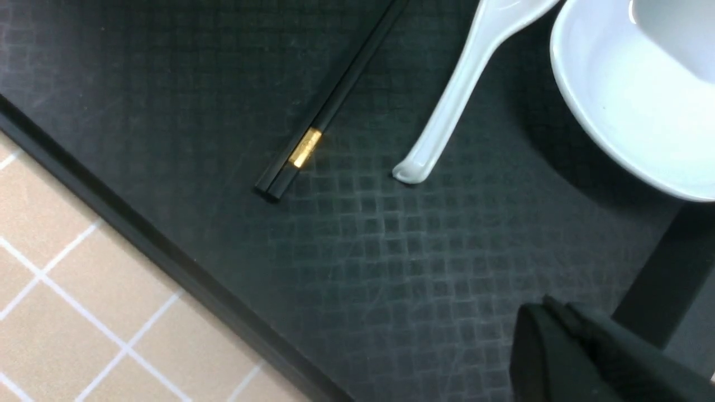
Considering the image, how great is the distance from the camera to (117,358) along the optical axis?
0.212 m

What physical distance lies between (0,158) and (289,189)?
125mm

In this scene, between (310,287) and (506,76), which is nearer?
(310,287)

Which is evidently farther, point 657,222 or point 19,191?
point 657,222

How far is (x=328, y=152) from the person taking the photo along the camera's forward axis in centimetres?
24.9

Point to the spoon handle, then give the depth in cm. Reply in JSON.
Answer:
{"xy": [413, 168], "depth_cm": 24.9}

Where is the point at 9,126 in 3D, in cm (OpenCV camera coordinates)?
(-15.8, -3.7, 22.3)

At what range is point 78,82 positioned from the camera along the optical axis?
237 millimetres

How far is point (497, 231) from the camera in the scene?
254 mm

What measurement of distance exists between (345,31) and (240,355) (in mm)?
170

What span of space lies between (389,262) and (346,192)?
0.130 feet

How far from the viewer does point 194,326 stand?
0.219 metres

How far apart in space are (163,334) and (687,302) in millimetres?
233

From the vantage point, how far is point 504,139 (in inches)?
10.51

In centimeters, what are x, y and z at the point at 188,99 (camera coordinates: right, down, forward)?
(-8.6, -5.3, 24.4)

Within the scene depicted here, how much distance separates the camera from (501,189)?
0.852 feet

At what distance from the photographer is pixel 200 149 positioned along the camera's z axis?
0.784ft
